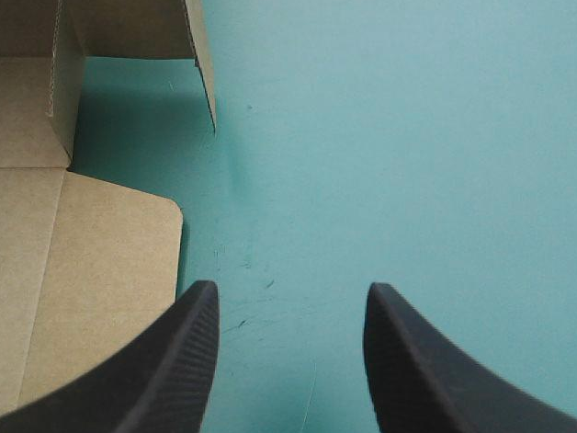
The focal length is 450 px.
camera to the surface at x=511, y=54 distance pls 16.1 inches
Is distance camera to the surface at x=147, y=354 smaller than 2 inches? no
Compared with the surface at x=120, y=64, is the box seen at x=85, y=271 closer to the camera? yes
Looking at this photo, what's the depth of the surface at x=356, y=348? 12.3 inches
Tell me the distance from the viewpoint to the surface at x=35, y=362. 11.8 inches
